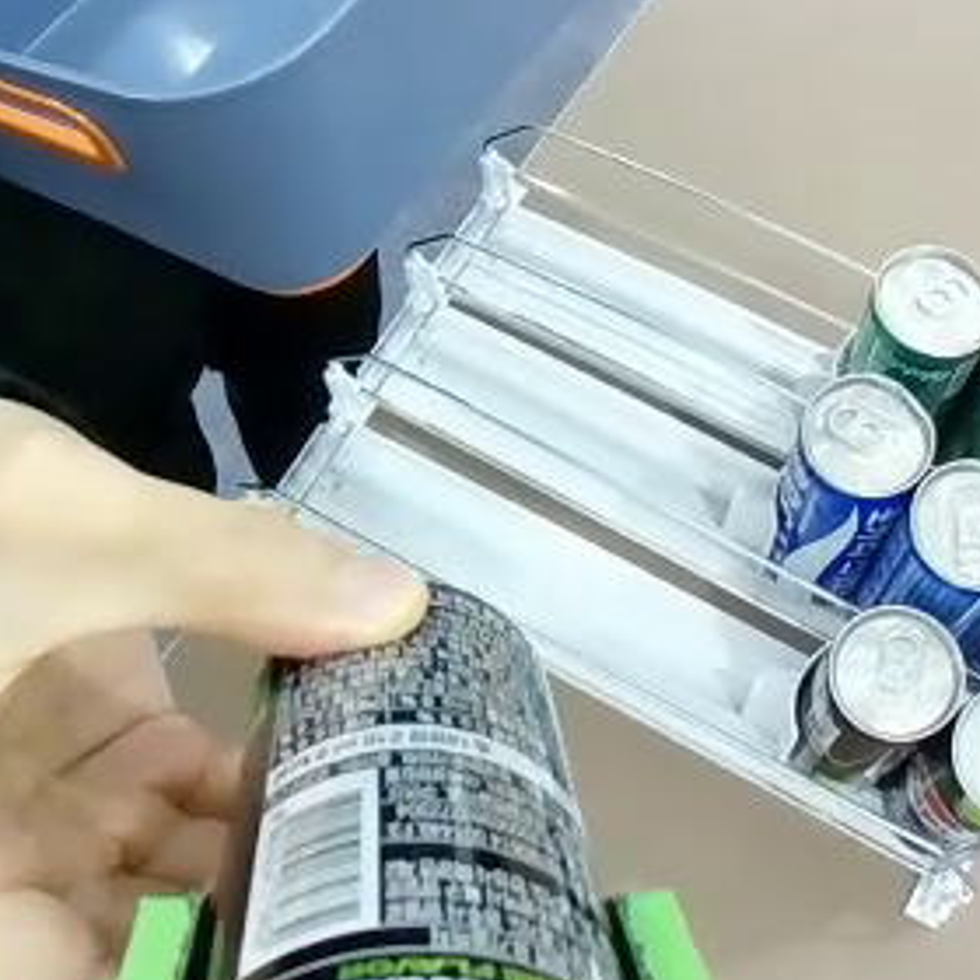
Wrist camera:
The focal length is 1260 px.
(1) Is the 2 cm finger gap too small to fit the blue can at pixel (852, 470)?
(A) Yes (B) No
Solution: (A)
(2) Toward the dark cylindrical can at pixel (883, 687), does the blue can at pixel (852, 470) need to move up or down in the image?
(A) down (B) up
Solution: (A)
